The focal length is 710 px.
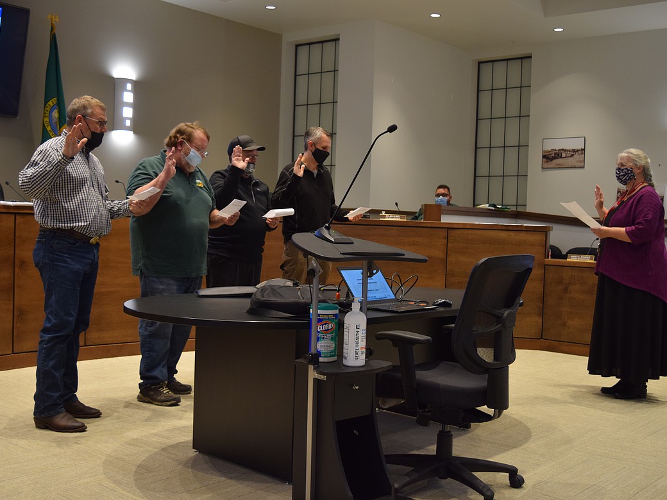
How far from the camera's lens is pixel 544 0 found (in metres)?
8.27

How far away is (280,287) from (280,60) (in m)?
7.02

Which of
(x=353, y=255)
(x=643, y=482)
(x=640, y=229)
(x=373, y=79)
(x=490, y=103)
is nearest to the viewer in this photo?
(x=353, y=255)

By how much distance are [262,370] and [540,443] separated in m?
1.41

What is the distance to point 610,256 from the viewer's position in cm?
429

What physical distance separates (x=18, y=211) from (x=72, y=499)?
2503mm

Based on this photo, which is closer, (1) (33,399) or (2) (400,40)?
(1) (33,399)

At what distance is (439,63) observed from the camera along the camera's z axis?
9520 mm

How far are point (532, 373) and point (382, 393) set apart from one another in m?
2.53

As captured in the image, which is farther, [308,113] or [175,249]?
[308,113]

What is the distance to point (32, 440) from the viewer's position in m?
3.05

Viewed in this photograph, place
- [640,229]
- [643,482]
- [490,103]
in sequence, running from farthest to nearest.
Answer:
[490,103] → [640,229] → [643,482]

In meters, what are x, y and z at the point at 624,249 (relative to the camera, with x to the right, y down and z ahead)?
(1.74, 0.00, 4.23)

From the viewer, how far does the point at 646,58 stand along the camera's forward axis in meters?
8.76

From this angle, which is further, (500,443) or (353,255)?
(500,443)

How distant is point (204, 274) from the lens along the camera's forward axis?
3.75m

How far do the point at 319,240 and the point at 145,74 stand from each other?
6.01 m

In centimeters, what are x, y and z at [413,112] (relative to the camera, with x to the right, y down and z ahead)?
(103, -176, 911)

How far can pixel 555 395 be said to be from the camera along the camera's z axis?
4246 mm

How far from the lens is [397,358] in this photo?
3362mm

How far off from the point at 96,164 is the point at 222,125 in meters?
5.10

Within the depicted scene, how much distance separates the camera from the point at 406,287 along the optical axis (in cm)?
470

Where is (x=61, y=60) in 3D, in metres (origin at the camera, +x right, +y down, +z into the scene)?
(-2.66, -1.85, 6.96)
